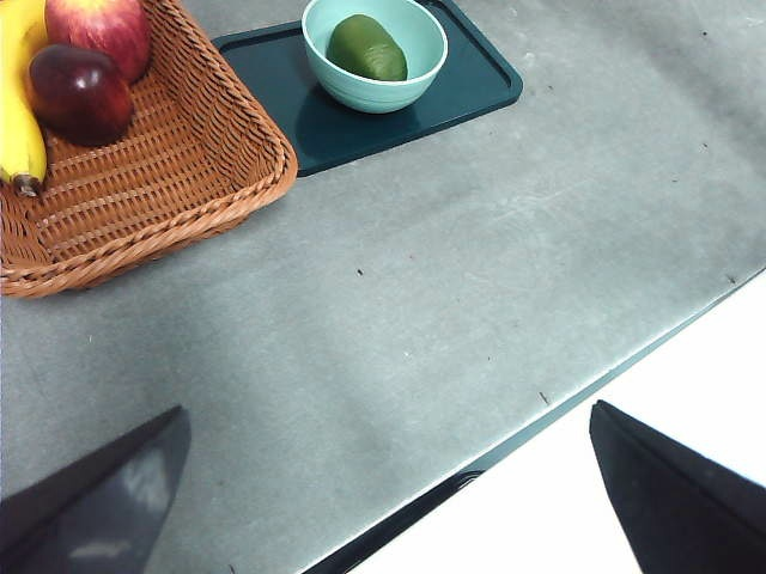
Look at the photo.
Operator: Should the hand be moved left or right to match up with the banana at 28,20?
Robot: Left, that's it.
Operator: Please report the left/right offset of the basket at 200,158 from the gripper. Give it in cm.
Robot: It comes to 14.6 cm to the left.
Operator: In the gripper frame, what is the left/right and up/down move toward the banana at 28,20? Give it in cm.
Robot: The alignment correction needed for the banana at 28,20 in the tool frame is 26.7 cm to the left and 11.6 cm up.
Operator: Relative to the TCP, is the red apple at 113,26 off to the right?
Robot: No
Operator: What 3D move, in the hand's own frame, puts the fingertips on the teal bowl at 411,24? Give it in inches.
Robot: Go 0.6 in to the right, 4.7 in up and 16.8 in forward.
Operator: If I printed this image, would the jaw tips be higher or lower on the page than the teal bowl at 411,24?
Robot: The jaw tips are lower in the image.
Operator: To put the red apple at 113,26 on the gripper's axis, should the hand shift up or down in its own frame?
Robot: For pointing at the red apple at 113,26, the required vertical shift in the end effector's frame is up.
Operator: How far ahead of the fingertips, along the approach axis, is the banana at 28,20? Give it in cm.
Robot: Around 33.4 cm forward.
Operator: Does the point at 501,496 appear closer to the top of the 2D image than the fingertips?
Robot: No.
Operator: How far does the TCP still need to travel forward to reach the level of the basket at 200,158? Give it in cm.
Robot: Approximately 31.7 cm.
